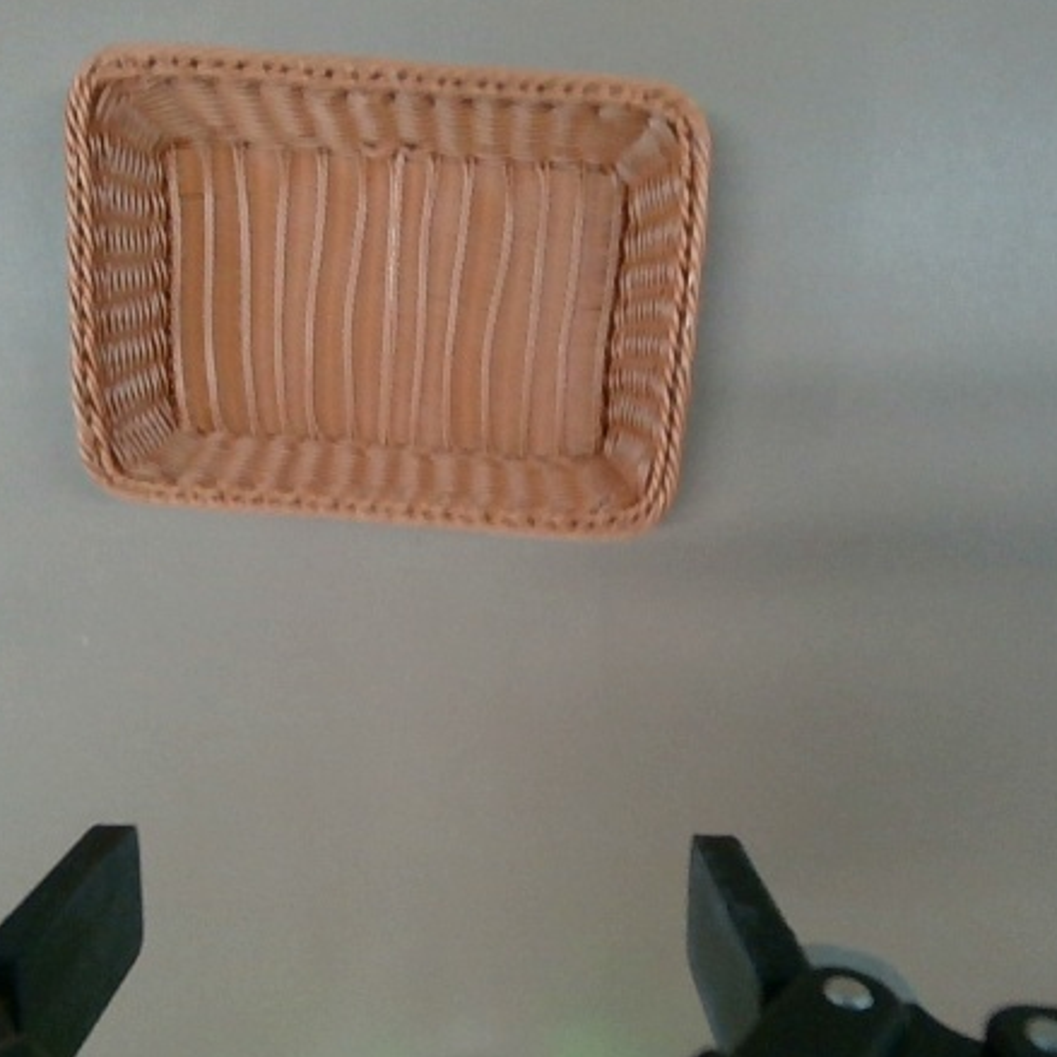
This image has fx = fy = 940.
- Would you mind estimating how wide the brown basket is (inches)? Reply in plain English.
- I'd estimate 9.6 inches.
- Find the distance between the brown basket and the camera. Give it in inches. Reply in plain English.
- 22.3 inches, roughly.
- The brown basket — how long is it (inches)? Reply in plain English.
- I'd say 13.5 inches.
